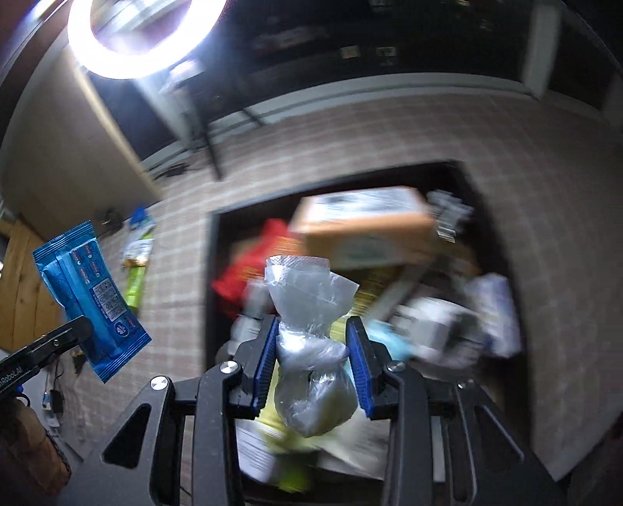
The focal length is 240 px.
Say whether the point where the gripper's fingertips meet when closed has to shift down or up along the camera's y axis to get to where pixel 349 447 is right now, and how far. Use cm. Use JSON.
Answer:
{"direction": "down", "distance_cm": 11.3}

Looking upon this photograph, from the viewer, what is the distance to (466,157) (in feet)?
0.914

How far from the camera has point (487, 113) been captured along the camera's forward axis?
1.006 ft

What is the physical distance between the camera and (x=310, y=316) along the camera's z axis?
0.381 feet

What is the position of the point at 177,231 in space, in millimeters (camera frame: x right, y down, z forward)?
(-220, -45, 346)

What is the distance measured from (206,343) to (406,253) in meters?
0.203

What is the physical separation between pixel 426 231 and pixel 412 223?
0.045 ft

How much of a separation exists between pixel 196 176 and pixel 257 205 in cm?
21.4

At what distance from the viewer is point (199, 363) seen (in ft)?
0.827

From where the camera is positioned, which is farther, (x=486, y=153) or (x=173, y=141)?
(x=173, y=141)

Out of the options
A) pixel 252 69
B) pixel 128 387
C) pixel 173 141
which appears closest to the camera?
pixel 128 387

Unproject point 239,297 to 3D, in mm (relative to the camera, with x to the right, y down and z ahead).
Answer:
(-71, 38, 224)

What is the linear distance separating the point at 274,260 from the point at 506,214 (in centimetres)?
30.1

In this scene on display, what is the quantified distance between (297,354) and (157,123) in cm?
54.6

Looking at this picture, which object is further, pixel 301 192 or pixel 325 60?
pixel 325 60

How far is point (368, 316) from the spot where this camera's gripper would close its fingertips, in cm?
8.0

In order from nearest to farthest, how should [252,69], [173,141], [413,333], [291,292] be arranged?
1. [291,292]
2. [413,333]
3. [252,69]
4. [173,141]

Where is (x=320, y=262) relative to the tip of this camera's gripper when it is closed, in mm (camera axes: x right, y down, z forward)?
(3, -34, 2)

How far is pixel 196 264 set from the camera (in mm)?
309

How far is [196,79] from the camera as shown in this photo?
0.243m

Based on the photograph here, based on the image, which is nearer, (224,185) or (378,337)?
(378,337)

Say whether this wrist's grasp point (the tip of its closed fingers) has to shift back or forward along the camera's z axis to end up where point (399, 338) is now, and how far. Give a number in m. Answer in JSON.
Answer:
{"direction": "forward", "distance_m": 0.040}

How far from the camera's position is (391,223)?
0.173m

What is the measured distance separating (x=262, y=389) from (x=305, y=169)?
1.009 ft

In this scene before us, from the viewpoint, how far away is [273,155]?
358 mm

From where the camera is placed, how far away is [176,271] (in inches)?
12.34

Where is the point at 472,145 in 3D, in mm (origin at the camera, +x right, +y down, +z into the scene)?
(253, -179, 285)
